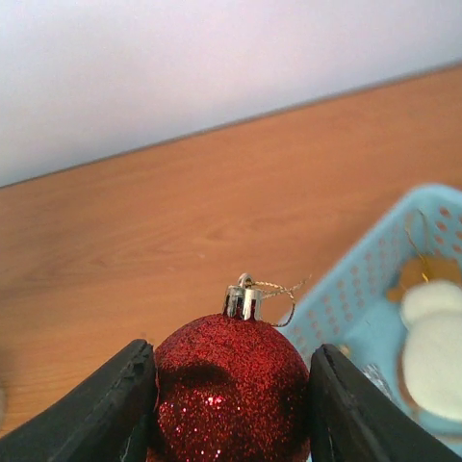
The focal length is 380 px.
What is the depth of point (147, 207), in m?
0.48
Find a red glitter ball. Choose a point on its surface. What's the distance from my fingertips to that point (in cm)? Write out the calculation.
Where the fingertips would meet: pixel (237, 357), depth ≈ 9.6 cm
Red glitter ball: pixel (233, 403), depth ≈ 8.0 cm
Forward = object depth - fingertip depth = 8.0 - 9.6 = -1.6 cm
Right of the fingertips ≈ -0.1 cm
Down from the fingertips ≈ 0.4 cm
Straight-line distance = √(forward² + right² + down²) = √((-1.6)² + (-0.1)² + 0.4²) = 1.7 cm
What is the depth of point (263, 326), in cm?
9.7
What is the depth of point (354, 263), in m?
0.26
